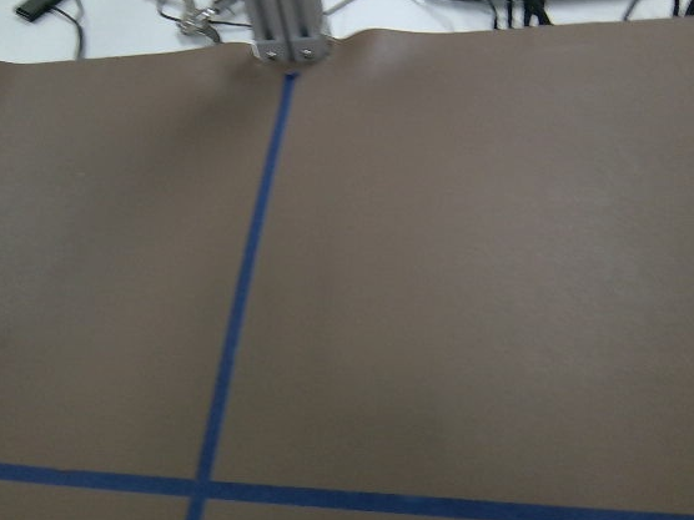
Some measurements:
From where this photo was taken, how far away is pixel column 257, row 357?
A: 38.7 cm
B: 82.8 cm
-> A
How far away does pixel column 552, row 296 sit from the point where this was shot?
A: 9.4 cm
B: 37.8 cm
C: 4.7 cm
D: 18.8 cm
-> B
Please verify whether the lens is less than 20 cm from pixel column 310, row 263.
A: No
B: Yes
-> A
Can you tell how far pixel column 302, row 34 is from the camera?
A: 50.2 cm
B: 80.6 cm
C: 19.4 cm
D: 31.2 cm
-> A
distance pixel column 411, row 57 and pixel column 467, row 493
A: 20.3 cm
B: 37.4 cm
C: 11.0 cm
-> B
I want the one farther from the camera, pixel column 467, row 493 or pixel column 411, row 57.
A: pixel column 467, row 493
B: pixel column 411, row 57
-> B
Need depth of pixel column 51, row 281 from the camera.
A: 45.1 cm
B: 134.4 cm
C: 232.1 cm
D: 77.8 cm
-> A
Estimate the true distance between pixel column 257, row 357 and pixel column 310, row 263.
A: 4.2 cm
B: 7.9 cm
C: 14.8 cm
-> B
